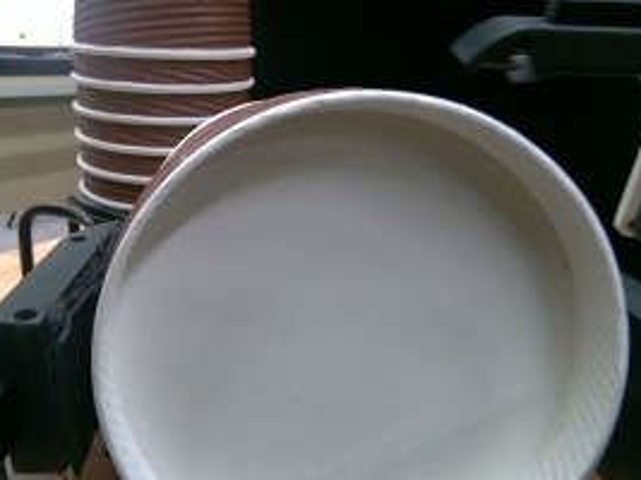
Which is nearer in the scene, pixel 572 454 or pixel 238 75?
pixel 572 454

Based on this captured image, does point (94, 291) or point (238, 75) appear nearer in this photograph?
point (94, 291)

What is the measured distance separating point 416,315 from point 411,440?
0.02 meters

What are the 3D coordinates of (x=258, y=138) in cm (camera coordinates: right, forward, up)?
(-0.9, 7.4, 1.4)

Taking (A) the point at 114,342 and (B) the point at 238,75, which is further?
(B) the point at 238,75

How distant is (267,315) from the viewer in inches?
3.12

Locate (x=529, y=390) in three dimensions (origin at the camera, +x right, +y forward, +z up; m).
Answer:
(0.031, 0.083, -0.023)

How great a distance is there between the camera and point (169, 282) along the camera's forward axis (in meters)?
0.07

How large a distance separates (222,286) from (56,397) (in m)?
0.03

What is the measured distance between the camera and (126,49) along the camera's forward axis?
0.21 meters

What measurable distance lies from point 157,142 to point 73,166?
5.371ft

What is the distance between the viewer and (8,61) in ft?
3.57

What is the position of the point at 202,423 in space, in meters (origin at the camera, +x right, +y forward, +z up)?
(-0.018, 0.079, -0.028)

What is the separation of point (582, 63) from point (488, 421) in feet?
0.26

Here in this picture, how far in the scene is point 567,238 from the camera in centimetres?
8.1

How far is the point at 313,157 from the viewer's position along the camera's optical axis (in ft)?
0.25

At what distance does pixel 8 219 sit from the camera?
225.1 cm

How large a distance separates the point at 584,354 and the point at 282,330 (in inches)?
1.75

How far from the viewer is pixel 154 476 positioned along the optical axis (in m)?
0.07

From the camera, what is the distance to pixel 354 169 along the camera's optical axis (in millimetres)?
79

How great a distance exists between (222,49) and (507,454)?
0.20 m
